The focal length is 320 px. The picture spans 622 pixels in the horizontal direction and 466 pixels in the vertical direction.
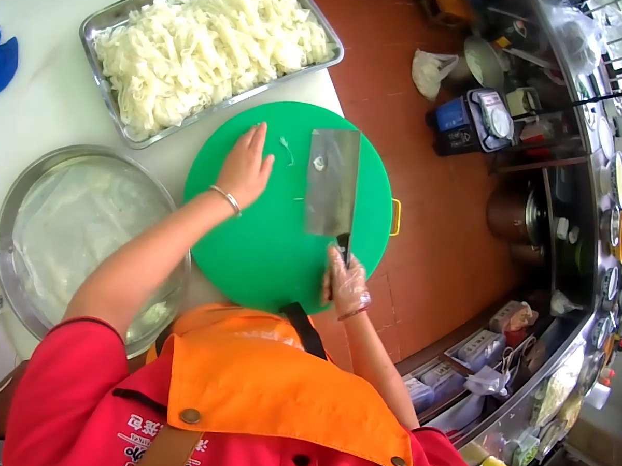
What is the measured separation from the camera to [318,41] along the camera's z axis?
0.587 meters

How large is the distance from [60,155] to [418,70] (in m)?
1.717

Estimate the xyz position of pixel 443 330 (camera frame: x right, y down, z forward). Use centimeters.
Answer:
(79.3, 56.7, 170.4)

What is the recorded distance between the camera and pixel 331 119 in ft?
1.970

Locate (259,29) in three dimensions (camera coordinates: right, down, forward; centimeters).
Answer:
(-8.9, -40.8, 53.9)

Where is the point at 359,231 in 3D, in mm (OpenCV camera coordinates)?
(91, -3, 600)

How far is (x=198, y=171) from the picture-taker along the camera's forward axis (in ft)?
1.745

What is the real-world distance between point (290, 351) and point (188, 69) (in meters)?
0.499

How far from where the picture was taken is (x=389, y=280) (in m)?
1.812

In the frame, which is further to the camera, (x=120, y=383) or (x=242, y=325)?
(x=242, y=325)

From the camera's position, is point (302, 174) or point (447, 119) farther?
point (447, 119)

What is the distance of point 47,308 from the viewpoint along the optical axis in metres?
0.474

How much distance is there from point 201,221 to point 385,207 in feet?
1.233

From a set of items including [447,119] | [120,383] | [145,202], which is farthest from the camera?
[447,119]

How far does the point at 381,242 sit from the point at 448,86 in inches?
54.70

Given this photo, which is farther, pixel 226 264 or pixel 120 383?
pixel 226 264

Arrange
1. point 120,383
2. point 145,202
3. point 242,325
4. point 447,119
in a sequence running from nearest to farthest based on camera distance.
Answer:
point 120,383 → point 242,325 → point 145,202 → point 447,119

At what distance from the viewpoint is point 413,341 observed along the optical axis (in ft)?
5.387

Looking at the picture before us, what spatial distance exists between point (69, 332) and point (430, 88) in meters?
1.821

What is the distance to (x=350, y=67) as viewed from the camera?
1752mm

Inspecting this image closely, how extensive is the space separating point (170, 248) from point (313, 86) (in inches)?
18.32

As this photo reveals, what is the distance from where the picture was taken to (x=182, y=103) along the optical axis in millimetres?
513

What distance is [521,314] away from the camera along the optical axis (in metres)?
1.544
